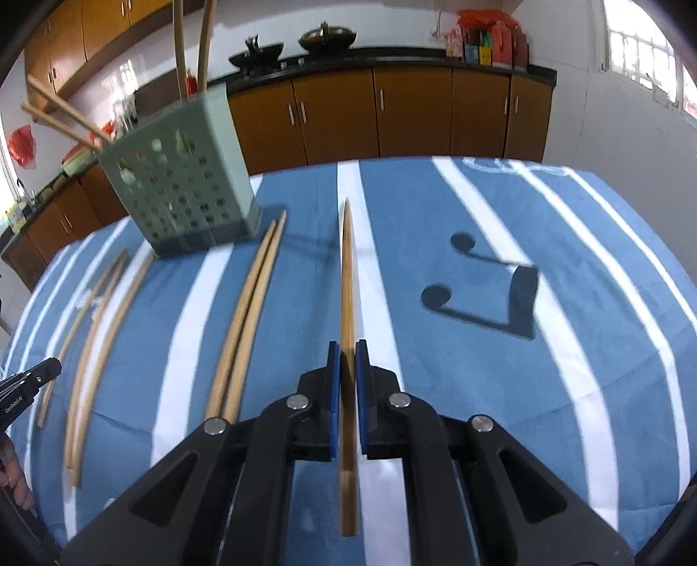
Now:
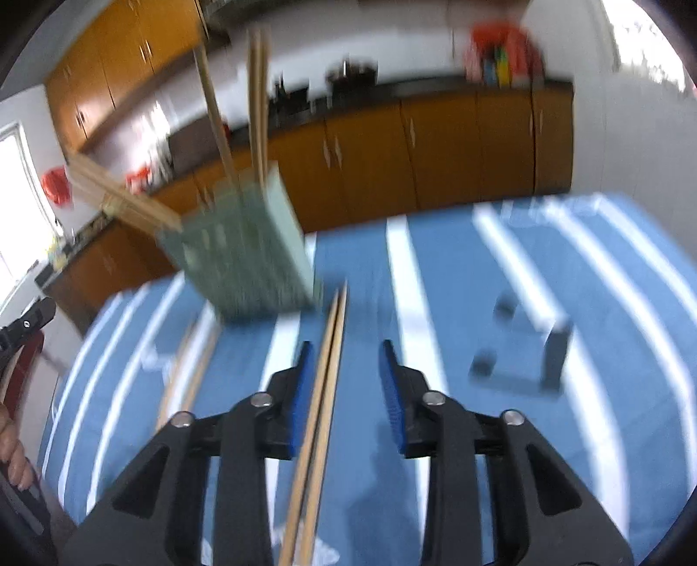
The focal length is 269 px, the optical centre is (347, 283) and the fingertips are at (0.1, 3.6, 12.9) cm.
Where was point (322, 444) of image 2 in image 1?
[238, 375]
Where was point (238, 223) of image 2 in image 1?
[174, 136]
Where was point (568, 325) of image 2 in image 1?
[534, 270]
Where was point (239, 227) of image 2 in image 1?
[176, 141]
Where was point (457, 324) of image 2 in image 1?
[406, 256]
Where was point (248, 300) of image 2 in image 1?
[180, 228]
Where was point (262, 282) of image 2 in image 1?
[196, 208]
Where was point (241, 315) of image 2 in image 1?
[174, 247]
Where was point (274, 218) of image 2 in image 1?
[211, 129]
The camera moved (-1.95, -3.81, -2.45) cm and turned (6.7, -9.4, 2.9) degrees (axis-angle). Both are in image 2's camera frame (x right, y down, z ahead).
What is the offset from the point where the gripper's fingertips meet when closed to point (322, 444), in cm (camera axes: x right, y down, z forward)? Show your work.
In image 1: (238, 375)
Lens distortion: too large to triangulate
Estimated depth ≈ 16.9 cm
Right of the camera ≈ -1.8 cm
Down from the camera ≈ 11.7 cm
From the fingertips = (right, down, depth) - fingertips = (-1.8, 11.7, 16.9) - (0.1, 3.6, 12.9) = (-1.9, 8.1, 4.0) cm
Would the fingertips close on that exact spot? no
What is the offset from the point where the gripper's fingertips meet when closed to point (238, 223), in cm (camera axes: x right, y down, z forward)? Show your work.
In image 1: (174, 136)
Lens distortion: too large to triangulate
Estimated depth ≈ 20.3 cm
Right of the camera ≈ -9.0 cm
Down from the camera ≈ -5.0 cm
From the fingertips = (right, down, depth) - fingertips = (-9.0, -5.0, 20.3) - (0.1, 3.6, 12.9) = (-9.1, -8.6, 7.4) cm
Would the fingertips close on that exact spot? no
